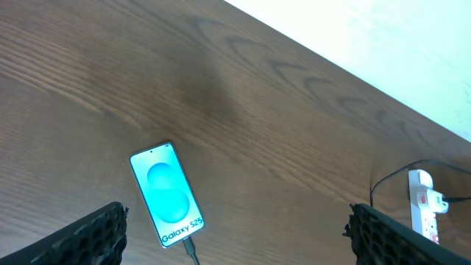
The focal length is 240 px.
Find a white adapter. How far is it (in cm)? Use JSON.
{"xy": [427, 203], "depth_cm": 54.6}
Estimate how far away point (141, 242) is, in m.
0.339
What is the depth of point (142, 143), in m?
0.378
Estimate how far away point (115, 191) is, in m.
0.345
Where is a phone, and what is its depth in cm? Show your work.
Location: (159, 173)
Edges: (150, 148), (184, 237)
Size in the image = √((184 - 150)² + (237 - 148)²) = 95 px
Actual size ≈ 14.4 cm
Distance = focal length · actual size / size in the image = 240 · 14.4 / 95 = 36.4 cm
